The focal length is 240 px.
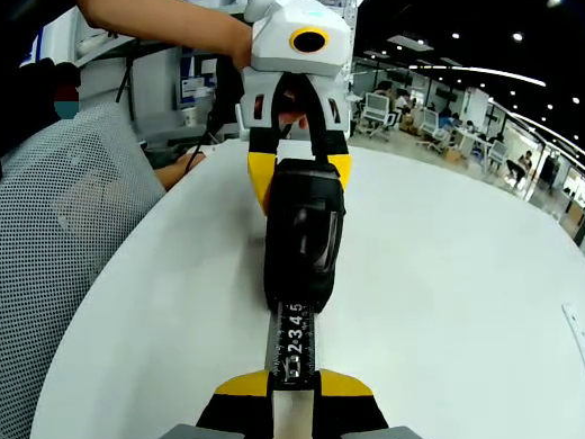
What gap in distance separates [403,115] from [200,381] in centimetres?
521.2

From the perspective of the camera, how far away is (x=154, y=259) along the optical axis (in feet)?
0.618

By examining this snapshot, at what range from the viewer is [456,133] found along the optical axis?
362.7cm

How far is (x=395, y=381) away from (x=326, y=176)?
136 mm

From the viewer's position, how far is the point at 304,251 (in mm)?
132

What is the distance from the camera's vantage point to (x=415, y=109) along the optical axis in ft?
13.325

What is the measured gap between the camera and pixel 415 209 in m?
0.301

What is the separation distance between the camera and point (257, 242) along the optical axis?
217mm

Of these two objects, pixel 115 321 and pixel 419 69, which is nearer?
pixel 115 321

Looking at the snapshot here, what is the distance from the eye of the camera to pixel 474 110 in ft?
12.215

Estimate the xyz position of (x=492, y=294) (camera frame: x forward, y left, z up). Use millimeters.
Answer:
(177, -212, -69)

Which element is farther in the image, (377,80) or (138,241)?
(377,80)

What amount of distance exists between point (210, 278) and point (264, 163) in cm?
9.9

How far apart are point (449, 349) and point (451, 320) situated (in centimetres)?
3.0

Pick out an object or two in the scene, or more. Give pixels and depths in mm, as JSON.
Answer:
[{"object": "blade", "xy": [294, 345], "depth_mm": 120}, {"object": "tape measure", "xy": [303, 232], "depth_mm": 132}]

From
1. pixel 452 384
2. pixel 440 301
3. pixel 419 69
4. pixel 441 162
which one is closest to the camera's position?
pixel 452 384

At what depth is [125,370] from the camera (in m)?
0.101

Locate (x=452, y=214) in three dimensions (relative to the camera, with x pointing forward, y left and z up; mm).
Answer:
(310, -247, 17)
